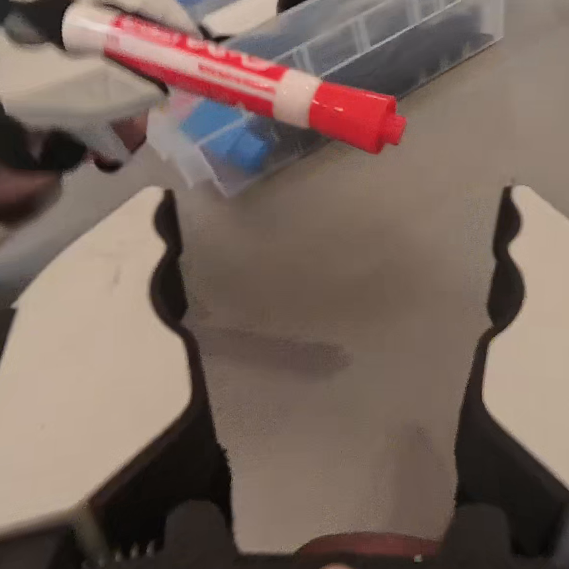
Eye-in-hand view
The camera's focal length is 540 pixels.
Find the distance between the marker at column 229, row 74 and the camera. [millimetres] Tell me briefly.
Estimated at 167 mm.
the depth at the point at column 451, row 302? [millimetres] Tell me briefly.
255 mm.
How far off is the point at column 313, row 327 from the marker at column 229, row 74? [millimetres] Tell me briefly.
About 144 mm apart.
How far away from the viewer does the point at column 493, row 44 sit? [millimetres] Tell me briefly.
410 mm, roughly.
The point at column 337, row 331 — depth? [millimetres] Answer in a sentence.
Its depth is about 269 mm.
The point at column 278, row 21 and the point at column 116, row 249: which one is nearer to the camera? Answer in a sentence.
That's the point at column 116, row 249.
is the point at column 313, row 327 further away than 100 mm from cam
Yep.
